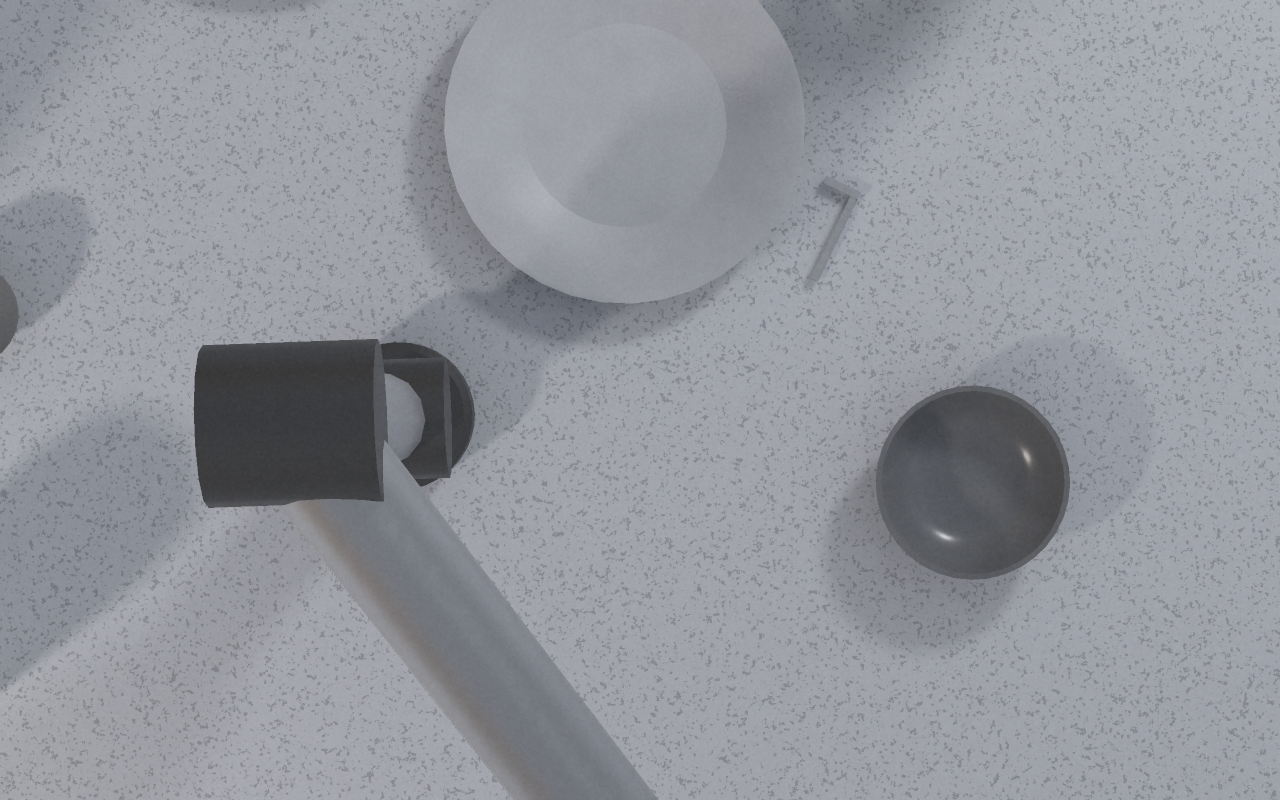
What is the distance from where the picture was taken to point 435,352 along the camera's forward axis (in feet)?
5.59

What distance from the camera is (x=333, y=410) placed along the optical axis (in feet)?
3.81

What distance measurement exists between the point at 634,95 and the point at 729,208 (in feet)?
0.27

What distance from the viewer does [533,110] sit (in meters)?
1.73

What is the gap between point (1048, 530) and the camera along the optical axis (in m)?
1.71

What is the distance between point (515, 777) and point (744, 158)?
554 mm

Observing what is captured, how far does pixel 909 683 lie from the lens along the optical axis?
173.8 centimetres

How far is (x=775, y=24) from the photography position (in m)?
1.71

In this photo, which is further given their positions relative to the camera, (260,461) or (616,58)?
(616,58)

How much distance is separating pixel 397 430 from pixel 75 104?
16.70 inches

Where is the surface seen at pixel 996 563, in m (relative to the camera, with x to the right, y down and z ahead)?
(0.194, 0.089, 1.717)

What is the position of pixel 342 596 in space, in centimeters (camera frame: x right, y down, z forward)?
(-16.4, 10.8, 173.8)

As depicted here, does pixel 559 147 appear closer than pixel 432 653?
No

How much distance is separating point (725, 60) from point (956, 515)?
0.920 feet

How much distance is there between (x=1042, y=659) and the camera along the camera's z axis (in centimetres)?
173.8

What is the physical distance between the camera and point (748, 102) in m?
1.73

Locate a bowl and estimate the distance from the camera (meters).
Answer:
[972, 482], 1.733 meters
